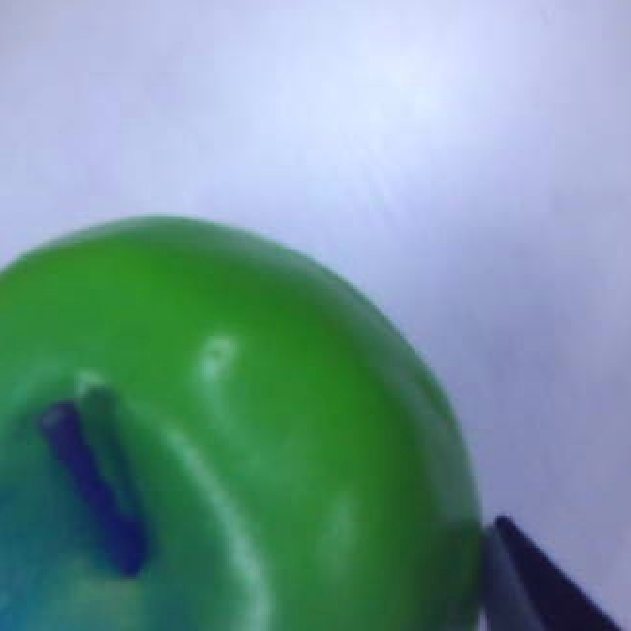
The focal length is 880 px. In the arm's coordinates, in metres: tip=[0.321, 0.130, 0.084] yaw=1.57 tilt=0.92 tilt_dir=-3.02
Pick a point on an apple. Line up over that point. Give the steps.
Apple: at (146, 451)
Going straight down, the gripper lands at: (142, 536)
Offset right in the picture ≈ 0.005 m
Offset up in the picture ≈ 0.008 m
Picture right, in the arm's axes = (cos(yaw), sin(yaw)) = (cos(1.57), sin(1.57)) = (0.001, 1.000)
Picture up, in the arm's axes = (-sin(yaw), cos(yaw)) = (-1.000, 0.001)
Move = offset right · picture right + offset up · picture up = 0.005 · (0.001, 1.000) + 0.008 · (-1.000, 0.001) = (-0.008, 0.005) m
Target = tip + move = (0.321, 0.130) + (-0.008, 0.005) = (0.313, 0.135) m
Distance to move = √((-0.008)² + 0.005²) = 0.009 m
Lined up before moving (within 0.02 m)? 0.009 < 0.02, so yes
